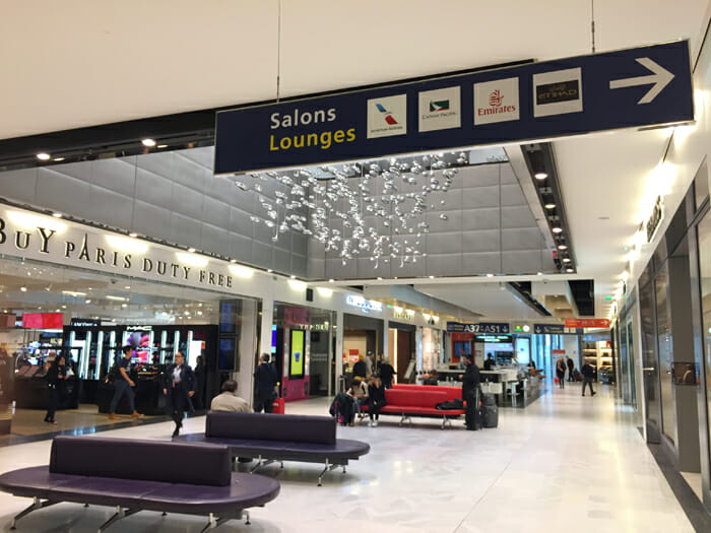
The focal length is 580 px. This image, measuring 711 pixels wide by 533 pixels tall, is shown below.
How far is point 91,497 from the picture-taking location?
4668 millimetres

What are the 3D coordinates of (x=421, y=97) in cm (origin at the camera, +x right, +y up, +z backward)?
(45, 116, -396)

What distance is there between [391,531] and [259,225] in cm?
1118

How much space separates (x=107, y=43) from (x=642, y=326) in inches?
423

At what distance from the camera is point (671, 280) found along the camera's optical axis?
24.5 feet

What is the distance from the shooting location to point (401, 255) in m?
16.0

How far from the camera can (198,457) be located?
16.3ft

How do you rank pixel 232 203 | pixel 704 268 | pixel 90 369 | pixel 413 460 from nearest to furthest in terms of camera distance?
pixel 704 268 → pixel 413 460 → pixel 90 369 → pixel 232 203

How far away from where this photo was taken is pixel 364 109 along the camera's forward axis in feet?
13.3

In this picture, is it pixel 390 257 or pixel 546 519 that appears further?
pixel 390 257

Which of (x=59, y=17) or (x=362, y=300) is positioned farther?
(x=362, y=300)

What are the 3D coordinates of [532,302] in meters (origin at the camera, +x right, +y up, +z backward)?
(8.07, -1.62, -26.25)

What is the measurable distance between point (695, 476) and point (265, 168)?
686 centimetres

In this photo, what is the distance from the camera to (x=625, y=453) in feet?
31.0

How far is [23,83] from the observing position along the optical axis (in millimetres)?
5332

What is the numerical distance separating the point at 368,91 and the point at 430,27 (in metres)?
0.72

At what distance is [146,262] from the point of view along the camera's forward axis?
12070 mm

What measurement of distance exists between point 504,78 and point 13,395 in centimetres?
958

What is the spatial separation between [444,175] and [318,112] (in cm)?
1020

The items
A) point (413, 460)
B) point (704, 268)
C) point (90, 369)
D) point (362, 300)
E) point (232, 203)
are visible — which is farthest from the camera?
point (362, 300)

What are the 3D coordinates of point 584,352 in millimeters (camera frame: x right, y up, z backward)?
(19101, -7200, -48062)

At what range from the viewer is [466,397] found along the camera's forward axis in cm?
1248

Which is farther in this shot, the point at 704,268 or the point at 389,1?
the point at 704,268
